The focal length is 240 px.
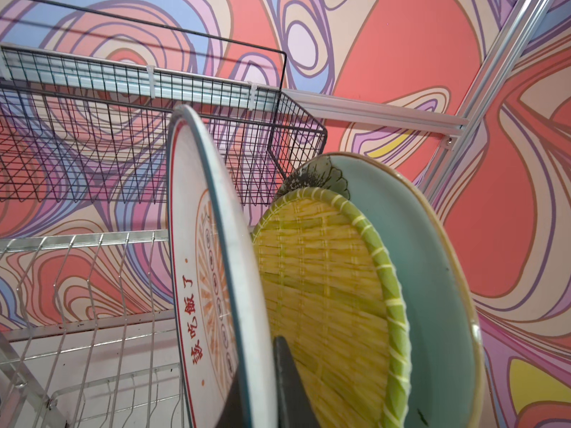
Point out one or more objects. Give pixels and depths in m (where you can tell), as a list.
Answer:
- aqua flower plate (426, 277): 0.113 m
- orange-sunburst plate (200, 259)

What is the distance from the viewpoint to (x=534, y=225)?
1.478 feet

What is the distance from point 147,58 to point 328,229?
337 mm

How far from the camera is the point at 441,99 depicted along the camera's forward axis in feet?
1.656

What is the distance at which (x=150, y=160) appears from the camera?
37.9 cm

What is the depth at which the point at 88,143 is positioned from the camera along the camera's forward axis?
0.334 metres

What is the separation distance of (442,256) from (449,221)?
1.826 ft

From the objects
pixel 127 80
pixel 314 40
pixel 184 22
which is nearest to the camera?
pixel 127 80

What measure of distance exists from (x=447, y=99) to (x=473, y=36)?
9.6 cm

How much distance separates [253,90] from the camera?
1.083 ft

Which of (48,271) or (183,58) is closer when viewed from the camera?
(183,58)

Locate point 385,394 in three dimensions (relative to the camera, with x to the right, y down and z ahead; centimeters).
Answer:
(4.4, 7.5, 11.1)

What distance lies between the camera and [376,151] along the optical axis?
0.524m

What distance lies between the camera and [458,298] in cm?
10.1

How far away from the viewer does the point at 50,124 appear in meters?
0.303

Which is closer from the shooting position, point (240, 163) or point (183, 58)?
point (183, 58)

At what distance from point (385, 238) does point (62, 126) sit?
43.0cm

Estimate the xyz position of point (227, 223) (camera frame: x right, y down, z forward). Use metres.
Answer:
(-0.018, 0.003, 0.071)
